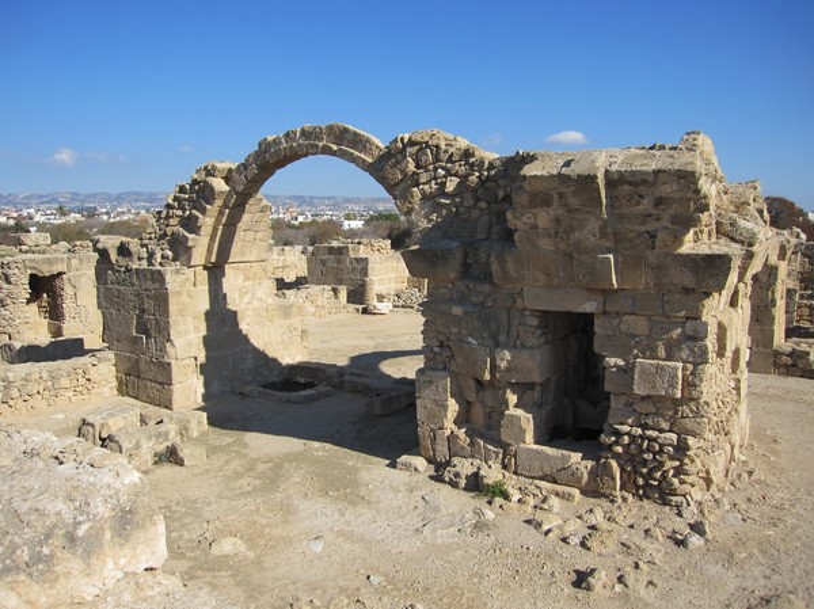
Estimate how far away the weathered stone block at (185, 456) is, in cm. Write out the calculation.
Edge pixels: (168, 455), (206, 455)
Real size: about 39.2 cm
Size in pixels = 206 - 168 = 38 px
Focal length: about 690 px
Distance = focal length * real size / size in pixels = 690 * 39.2 / 38 = 711.8 cm
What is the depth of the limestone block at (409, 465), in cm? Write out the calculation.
Edge pixels: (395, 461), (428, 466)
Real size: about 31.1 cm
Size in pixels = sqrt((428 - 395)^2 + (466 - 461)^2) = 33 px
Distance = focal length * real size / size in pixels = 690 * 31.1 / 33 = 650.3 cm
